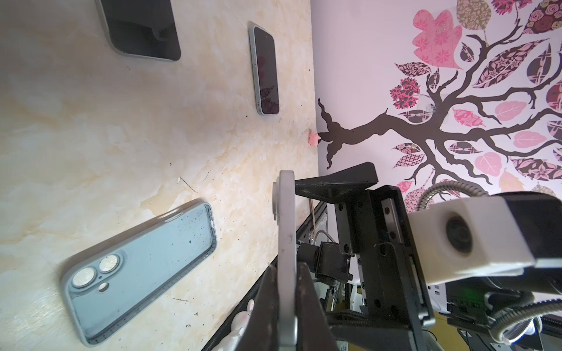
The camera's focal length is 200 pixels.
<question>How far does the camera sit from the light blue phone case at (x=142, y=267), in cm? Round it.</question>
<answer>21 cm</answer>
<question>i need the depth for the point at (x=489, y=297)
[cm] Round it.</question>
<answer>19 cm</answer>
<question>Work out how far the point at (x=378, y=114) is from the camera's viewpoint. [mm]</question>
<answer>653 mm</answer>
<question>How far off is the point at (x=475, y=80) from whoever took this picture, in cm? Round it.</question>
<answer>53 cm</answer>
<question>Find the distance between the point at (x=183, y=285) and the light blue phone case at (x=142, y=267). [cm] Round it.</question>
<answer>6 cm</answer>
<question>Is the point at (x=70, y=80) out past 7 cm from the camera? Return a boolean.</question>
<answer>true</answer>
